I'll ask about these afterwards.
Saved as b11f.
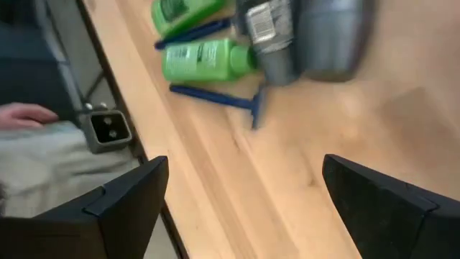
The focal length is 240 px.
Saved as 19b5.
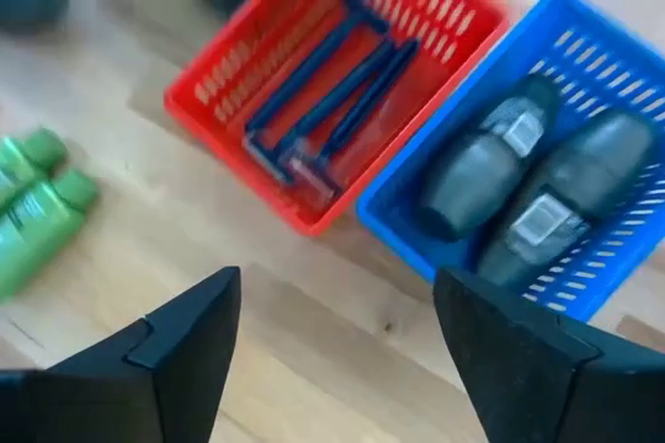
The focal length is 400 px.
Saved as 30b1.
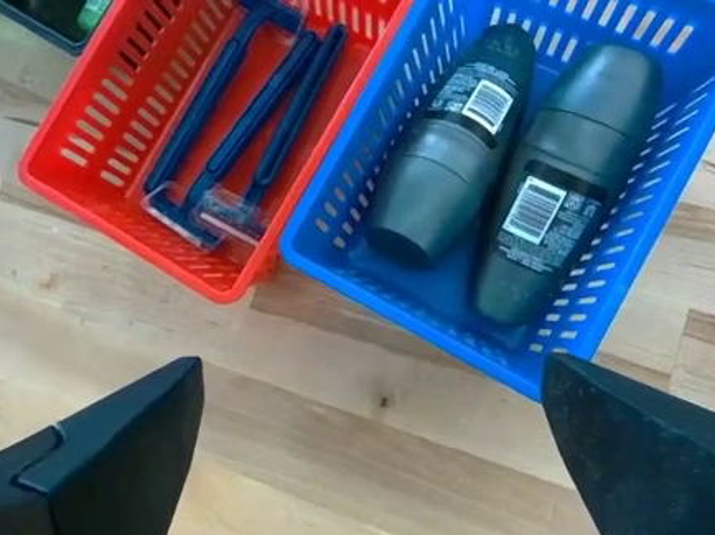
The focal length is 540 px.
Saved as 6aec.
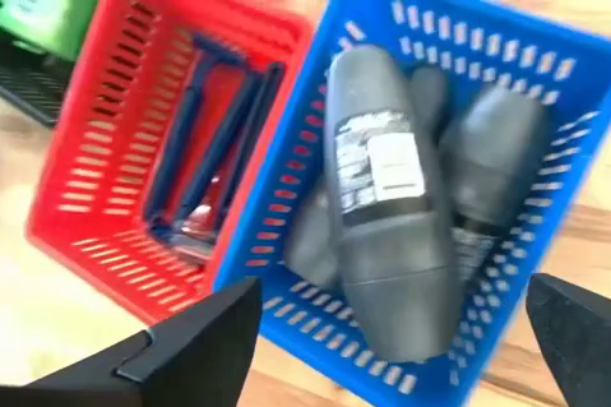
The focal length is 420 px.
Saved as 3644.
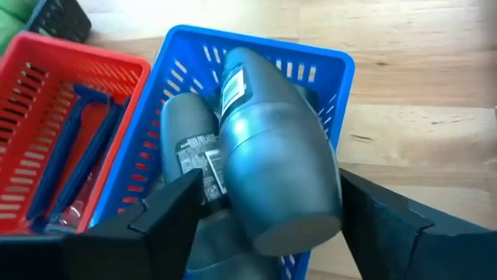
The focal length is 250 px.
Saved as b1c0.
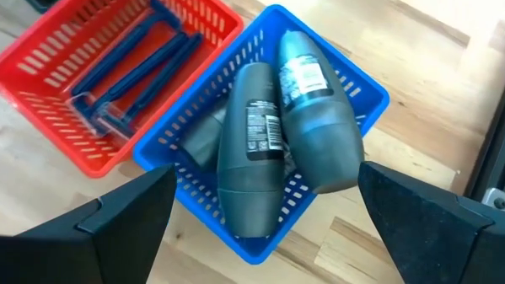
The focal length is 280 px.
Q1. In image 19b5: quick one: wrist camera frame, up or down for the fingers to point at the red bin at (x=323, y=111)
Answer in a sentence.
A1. It's up.

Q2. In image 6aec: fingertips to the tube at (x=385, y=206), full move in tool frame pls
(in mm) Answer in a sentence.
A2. Travel 4 millimetres to the left, 15 millimetres up and 35 millimetres forward.

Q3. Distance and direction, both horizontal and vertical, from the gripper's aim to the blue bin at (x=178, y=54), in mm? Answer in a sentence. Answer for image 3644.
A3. Adjust 55 millimetres to the left and 50 millimetres up.

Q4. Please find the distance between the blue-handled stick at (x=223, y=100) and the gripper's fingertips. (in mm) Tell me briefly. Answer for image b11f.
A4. My estimate: 115 millimetres.

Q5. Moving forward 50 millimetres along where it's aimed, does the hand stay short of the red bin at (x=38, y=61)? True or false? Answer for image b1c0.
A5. true

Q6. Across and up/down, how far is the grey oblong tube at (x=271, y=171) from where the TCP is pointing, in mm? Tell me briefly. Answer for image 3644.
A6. 3 millimetres to the left and 20 millimetres up, roughly.

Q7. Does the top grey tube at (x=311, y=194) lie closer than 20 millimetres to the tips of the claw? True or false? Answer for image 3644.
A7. false

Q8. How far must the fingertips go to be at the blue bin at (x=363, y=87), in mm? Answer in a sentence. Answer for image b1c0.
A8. Distance is 132 millimetres.

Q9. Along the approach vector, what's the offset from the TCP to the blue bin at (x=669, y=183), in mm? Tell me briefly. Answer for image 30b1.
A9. Close to 82 millimetres.

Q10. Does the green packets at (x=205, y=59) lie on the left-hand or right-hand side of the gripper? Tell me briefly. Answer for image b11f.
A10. From what I can see, left.

